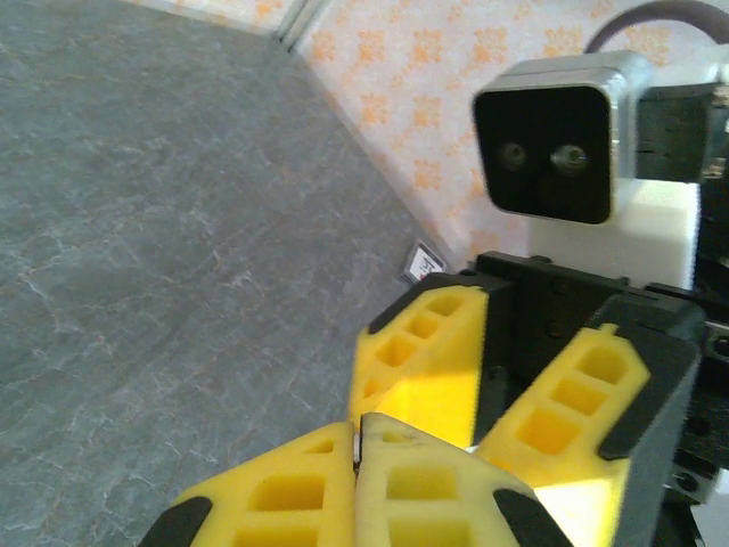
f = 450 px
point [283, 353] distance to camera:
372 mm
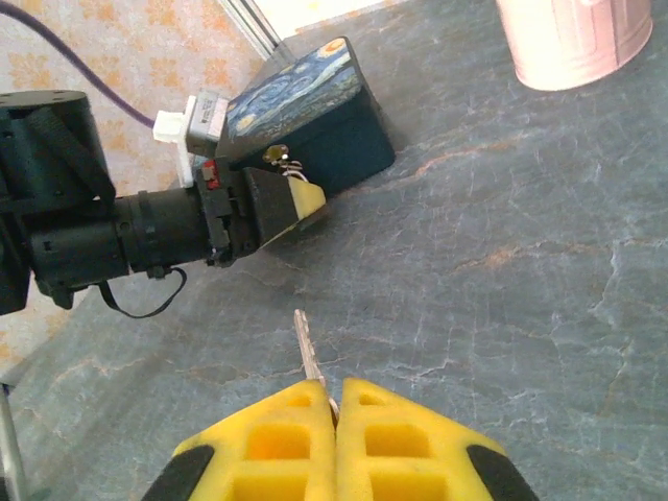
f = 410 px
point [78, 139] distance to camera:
234 mm
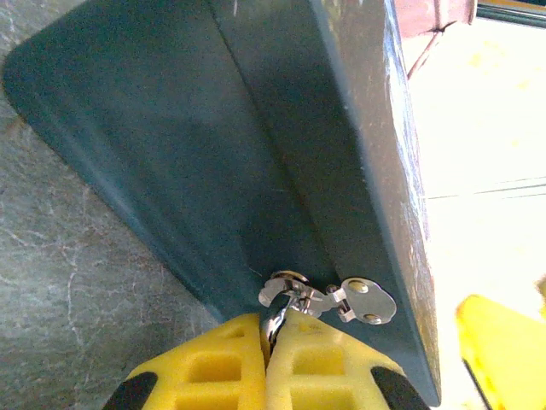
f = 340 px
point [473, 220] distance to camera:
724 mm
